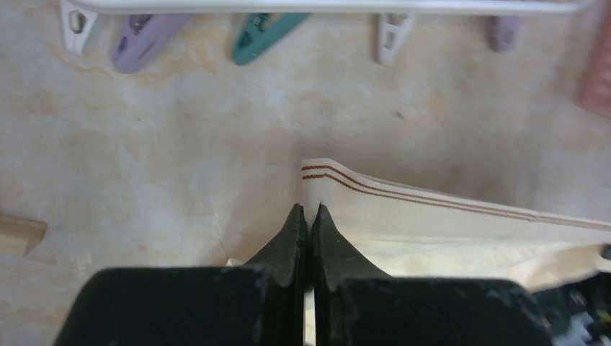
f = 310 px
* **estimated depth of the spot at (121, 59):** 7.7 inches.
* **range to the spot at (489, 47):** 11.1 inches.
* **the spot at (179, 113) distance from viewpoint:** 8.4 inches.
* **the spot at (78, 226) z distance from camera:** 8.2 inches.
